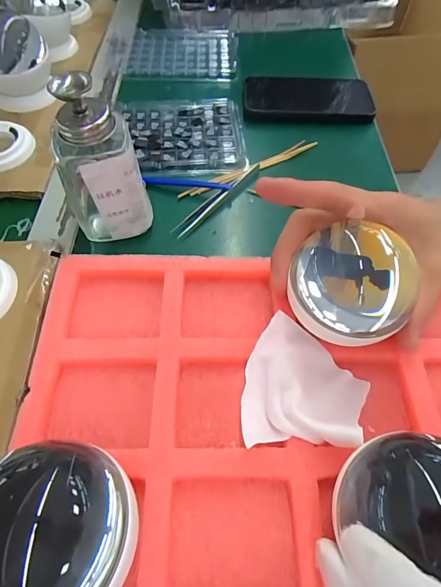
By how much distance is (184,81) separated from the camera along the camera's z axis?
455 millimetres

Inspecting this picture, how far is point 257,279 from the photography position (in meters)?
0.278

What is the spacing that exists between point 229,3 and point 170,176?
13.64 inches

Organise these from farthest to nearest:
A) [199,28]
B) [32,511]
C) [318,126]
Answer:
[199,28], [318,126], [32,511]

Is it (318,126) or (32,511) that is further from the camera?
(318,126)

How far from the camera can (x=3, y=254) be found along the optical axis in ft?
0.950

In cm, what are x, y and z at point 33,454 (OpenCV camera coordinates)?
(-8.5, 7.3, 16.4)

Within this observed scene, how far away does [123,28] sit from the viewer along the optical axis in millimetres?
518

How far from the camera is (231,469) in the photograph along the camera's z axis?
0.657 ft

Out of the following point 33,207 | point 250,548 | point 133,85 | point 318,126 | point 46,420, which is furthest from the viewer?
point 133,85

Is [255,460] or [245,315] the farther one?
[245,315]

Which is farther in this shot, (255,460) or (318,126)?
(318,126)

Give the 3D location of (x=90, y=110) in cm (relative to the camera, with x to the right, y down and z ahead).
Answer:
(-8.6, -12.1, 23.9)

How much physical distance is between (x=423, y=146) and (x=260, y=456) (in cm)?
155.2

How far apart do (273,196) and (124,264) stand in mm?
122

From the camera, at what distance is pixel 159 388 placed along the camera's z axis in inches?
8.70

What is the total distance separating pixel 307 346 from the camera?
23.3cm

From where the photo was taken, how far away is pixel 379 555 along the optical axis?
130 mm

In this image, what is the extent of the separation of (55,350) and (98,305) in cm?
4.3

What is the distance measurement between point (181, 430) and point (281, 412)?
6.1 centimetres

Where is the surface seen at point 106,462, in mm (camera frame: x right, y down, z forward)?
(-55, 81, 173)

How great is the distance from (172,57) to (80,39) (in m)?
0.142

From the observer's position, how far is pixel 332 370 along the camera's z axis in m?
0.231
